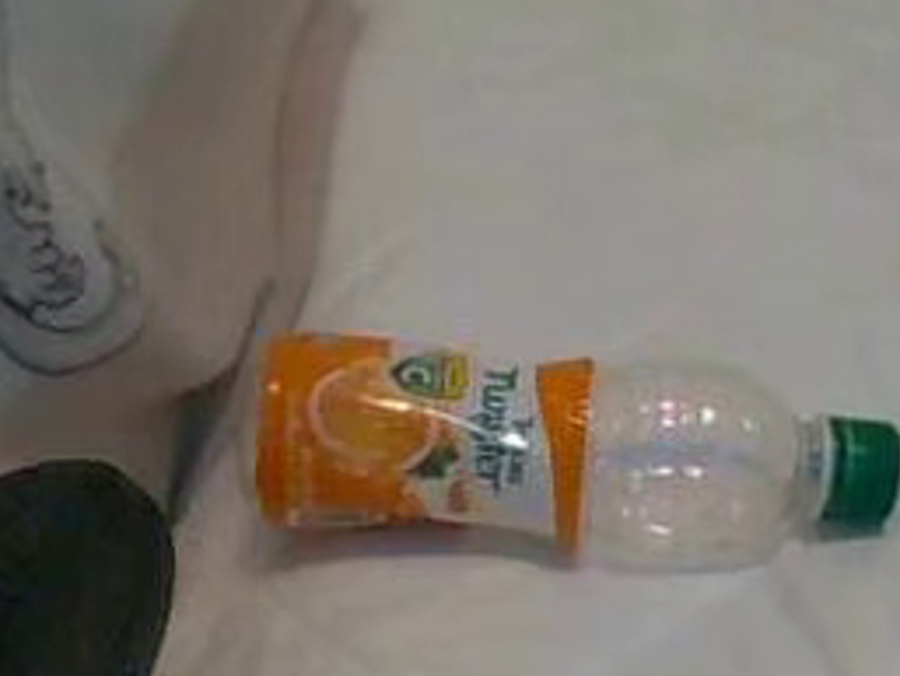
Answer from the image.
1. How far is the bottle at (646, 467) from me, looking through this camera in inches? Answer in JSON.
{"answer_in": 15.5}
2. Estimate the physical length of the bottle at (646, 467) from the picture. In inches, please. Answer in JSON.
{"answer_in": 6.9}
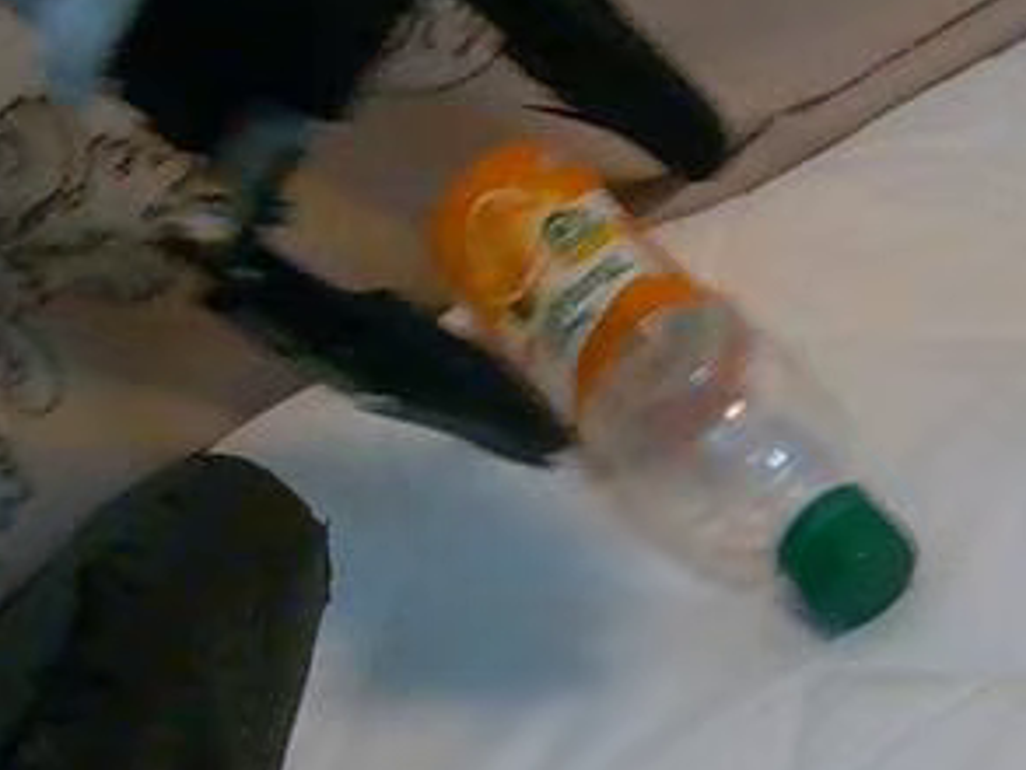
3. How far is the plastic bottle at (709, 439) from me, looking through this camera in inches? Answer in JSON.
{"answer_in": 14.1}
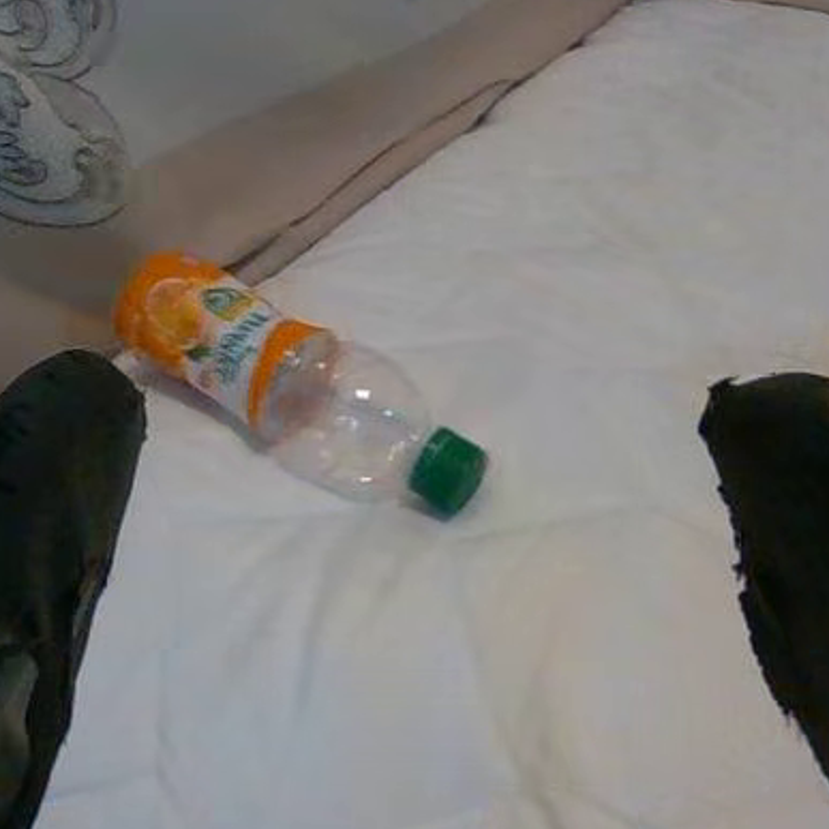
4. How far is the plastic bottle at (333, 410) from me, looking through this camera in inches? Answer in JSON.
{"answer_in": 14.2}
